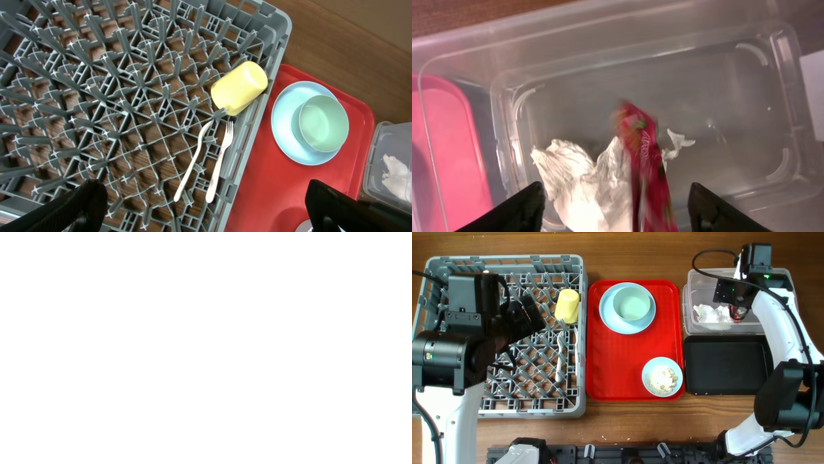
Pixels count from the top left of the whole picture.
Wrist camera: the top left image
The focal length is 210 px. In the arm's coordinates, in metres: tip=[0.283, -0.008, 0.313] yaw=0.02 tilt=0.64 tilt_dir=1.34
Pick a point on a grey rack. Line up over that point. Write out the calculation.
Grey rack: pixel (97, 96)
Going straight down, the gripper lands at: (175, 159)
Gap right in the image ≈ -0.141 m
Gap up in the image ≈ 0.107 m
Image right, in the arm's axes = (cos(yaw), sin(yaw)) = (cos(0.02), sin(0.02)) = (1.000, 0.020)
Image up, in the arm's axes = (-sin(yaw), cos(yaw)) = (-0.020, 1.000)
Move = gap right * image right + gap up * image up = -0.141 * (1.000, 0.020) + 0.107 * (-0.020, 1.000) = (-0.143, 0.104) m
New position = tip + move = (0.283, -0.008) + (-0.143, 0.104) = (0.140, 0.096) m
Distance to move = sqrt((-0.143)^2 + 0.104^2) = 0.177 m
Lined up already (within 0.02 m)? 0.177 >= 0.02, so no
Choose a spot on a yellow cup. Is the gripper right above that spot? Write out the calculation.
Yellow cup: pixel (240, 87)
Going straight down, the gripper lands at: (175, 159)
Gap right in the image ≈ 0.100 m
Gap up in the image ≈ 0.123 m
Image right, in the arm's axes = (cos(yaw), sin(yaw)) = (cos(0.02), sin(0.02)) = (1.000, 0.020)
Image up, in the arm's axes = (-sin(yaw), cos(yaw)) = (-0.020, 1.000)
Move = gap right * image right + gap up * image up = 0.100 * (1.000, 0.020) + 0.123 * (-0.020, 1.000) = (0.098, 0.125) m
New position = tip + move = (0.283, -0.008) + (0.098, 0.125) = (0.381, 0.117) m
Distance to move = sqrt(0.098^2 + 0.125^2) = 0.159 m
Lined up (within 0.02 m)? 0.159 >= 0.02, so no
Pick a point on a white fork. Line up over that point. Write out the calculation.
White fork: pixel (220, 161)
Going straight down, the gripper lands at: (175, 159)
Gap right in the image ≈ 0.085 m
Gap up in the image ≈ -0.004 m
Image right, in the arm's axes = (cos(yaw), sin(yaw)) = (cos(0.02), sin(0.02)) = (1.000, 0.020)
Image up, in the arm's axes = (-sin(yaw), cos(yaw)) = (-0.020, 1.000)
Move = gap right * image right + gap up * image up = 0.085 * (1.000, 0.020) + (-0.004) * (-0.020, 1.000) = (0.085, -0.002) m
New position = tip + move = (0.283, -0.008) + (0.085, -0.002) = (0.368, -0.010) m
Distance to move = sqrt(0.085^2 + (-0.002)^2) = 0.085 m
Lined up already (within 0.02 m)? 0.085 >= 0.02, so no
